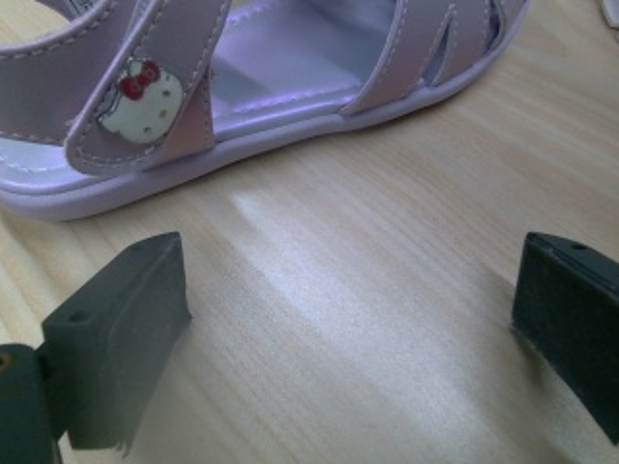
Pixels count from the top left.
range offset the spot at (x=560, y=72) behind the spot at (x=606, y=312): 7.6 cm
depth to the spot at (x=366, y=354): 9.8 cm
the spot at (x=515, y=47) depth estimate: 14.8 cm
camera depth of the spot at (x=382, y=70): 10.7 cm
